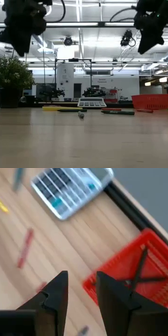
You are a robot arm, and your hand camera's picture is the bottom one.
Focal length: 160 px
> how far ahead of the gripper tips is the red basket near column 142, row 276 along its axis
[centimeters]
17.3
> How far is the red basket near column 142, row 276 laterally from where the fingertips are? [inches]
5.3 to the right
